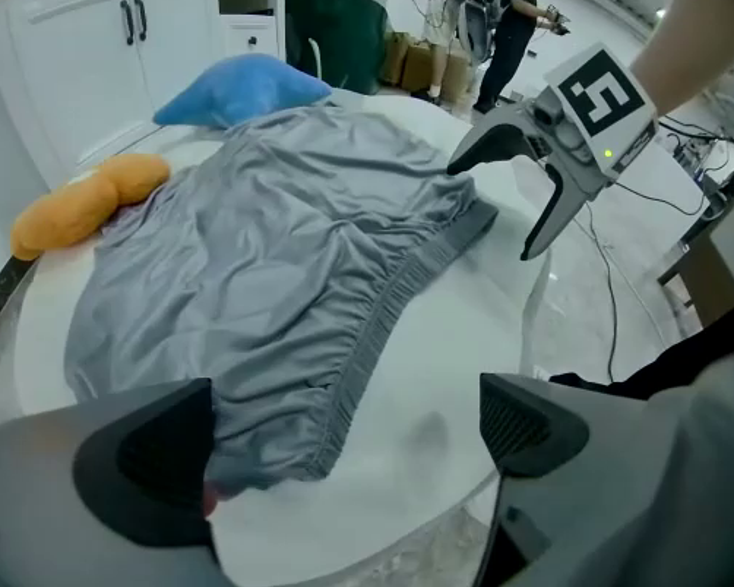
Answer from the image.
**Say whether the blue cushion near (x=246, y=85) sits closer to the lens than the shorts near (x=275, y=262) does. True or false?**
False.

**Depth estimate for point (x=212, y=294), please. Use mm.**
131 mm.

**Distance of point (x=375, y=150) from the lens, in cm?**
24.1 cm.

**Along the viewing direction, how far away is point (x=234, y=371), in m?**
0.110 m.

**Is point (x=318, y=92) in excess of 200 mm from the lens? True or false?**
True.

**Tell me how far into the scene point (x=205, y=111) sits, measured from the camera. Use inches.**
11.1 in.

